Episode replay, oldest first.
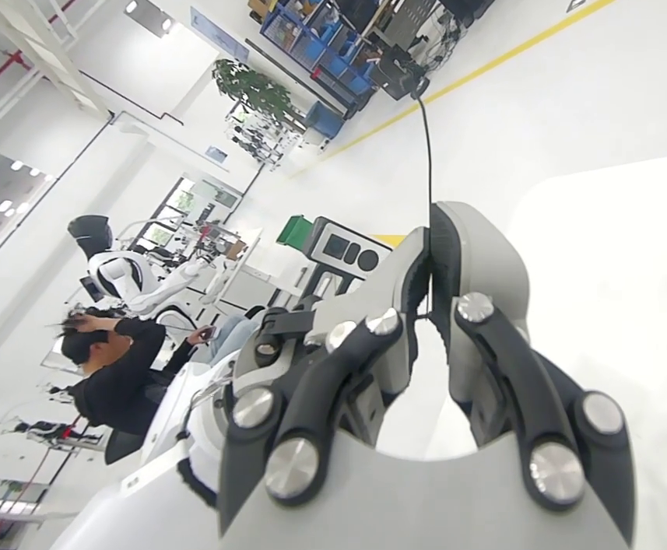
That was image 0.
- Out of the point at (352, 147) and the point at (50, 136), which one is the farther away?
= point at (50, 136)
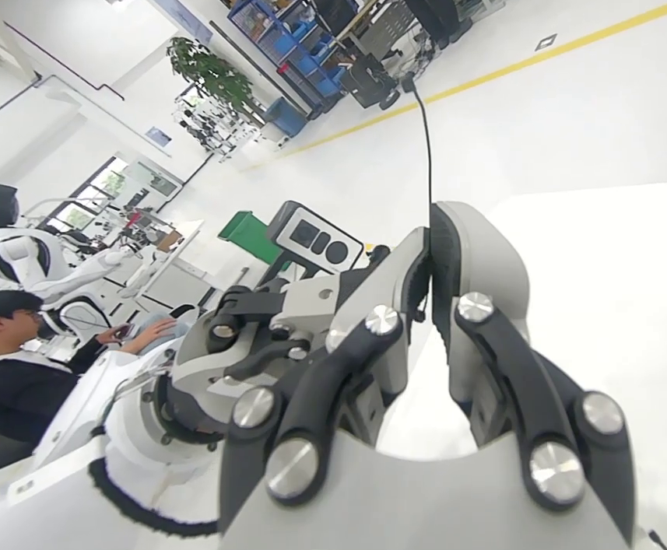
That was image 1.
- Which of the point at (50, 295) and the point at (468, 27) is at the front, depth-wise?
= point at (50, 295)
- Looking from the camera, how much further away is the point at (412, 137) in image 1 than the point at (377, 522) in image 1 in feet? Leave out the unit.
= 8.1
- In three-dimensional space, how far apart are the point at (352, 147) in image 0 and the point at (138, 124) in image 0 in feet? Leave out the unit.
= 14.1
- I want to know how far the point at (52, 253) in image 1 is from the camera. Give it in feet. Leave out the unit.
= 7.9
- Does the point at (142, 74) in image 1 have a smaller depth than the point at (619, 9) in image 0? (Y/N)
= N.
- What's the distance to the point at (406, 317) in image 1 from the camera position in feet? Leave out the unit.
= 0.3
